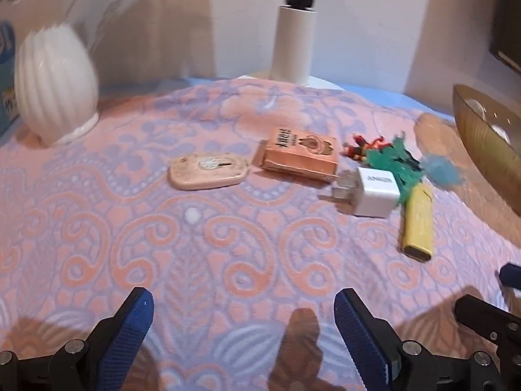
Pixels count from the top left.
In the real world, the longest dimension of the beige oval case is about 2.2 in.
Checking the beige oval case against the smooth white cylindrical post seen at <297, 24>, the farther from the camera turns out to be the smooth white cylindrical post.
The fluted white ceramic vase has a depth from the camera of 7.0 in.
